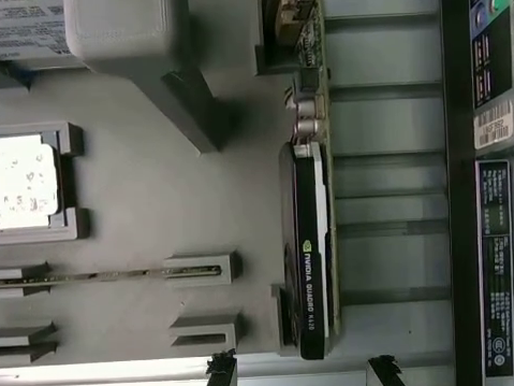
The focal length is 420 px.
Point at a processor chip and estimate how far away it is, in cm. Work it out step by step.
Position in the image: (16, 169)
Edges: (14, 136), (20, 227)
Apparent size = √((20 - 14)² + (227 - 136)²) = 91 px
Physical size ≈ 5.0 cm
Distance = focal length · physical size / apparent size = 420 · 5.0 / 91 = 23.1 cm
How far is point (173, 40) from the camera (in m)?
0.10
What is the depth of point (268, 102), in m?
0.24
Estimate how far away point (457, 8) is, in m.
0.23
